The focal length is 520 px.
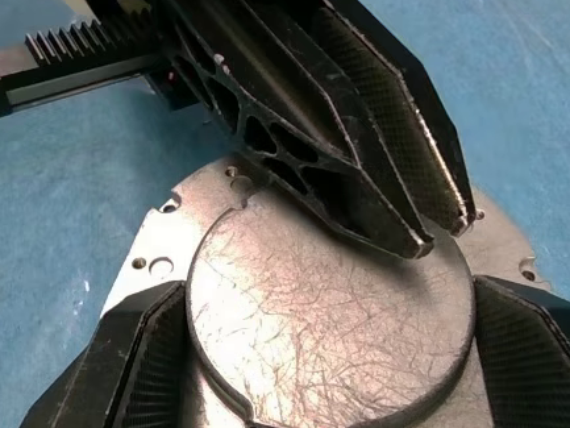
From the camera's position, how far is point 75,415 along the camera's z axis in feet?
0.197

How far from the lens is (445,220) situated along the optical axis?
0.305 feet

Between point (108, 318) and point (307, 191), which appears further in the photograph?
point (307, 191)

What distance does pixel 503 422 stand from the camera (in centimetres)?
8.5

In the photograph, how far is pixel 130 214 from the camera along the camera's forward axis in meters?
0.150

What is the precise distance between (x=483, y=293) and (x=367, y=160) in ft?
0.109

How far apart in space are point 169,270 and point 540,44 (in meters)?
0.161

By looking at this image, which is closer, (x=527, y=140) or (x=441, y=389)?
(x=441, y=389)

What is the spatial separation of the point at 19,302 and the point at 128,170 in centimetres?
5.0

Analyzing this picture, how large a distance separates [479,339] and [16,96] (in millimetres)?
106

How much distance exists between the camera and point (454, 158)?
0.091 meters

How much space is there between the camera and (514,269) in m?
0.105

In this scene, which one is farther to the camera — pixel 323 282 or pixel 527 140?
pixel 527 140

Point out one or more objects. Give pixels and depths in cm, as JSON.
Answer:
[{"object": "lid", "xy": [329, 327], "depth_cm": 9.1}]

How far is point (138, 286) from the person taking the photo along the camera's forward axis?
0.100 m

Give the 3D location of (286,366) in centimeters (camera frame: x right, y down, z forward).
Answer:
(0.0, 2.6, 8.7)

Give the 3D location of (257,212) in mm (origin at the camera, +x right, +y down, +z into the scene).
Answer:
(-6, 0, 105)

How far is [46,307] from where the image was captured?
133 millimetres
